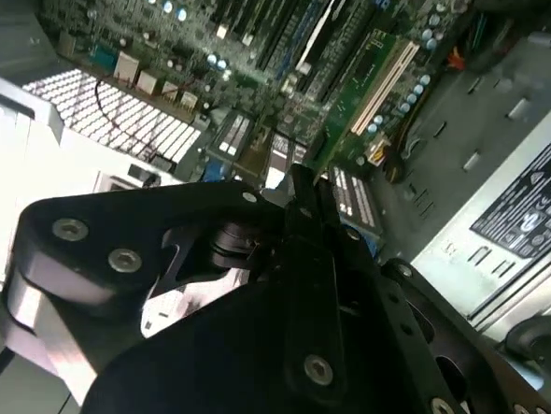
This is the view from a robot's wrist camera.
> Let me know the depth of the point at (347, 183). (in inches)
13.2 inches
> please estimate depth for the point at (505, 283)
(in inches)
9.5 inches
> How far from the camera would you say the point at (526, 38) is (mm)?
231 millimetres
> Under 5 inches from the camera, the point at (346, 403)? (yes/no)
yes
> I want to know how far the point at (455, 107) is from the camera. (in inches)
10.9 inches
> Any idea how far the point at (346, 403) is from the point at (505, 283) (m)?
0.225 metres
